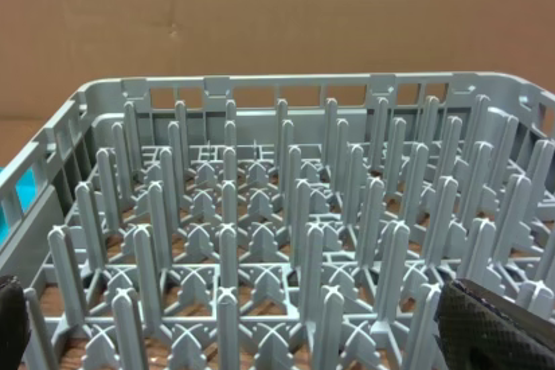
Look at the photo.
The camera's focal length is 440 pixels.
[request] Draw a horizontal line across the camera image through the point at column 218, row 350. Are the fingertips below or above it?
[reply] above
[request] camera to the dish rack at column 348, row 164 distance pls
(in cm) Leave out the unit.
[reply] 41.5
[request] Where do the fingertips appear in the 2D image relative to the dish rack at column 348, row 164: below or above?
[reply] below
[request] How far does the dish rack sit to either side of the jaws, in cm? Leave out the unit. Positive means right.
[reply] 10.8
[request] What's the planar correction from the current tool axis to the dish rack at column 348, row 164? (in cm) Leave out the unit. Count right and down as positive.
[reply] [10.8, 12.2]
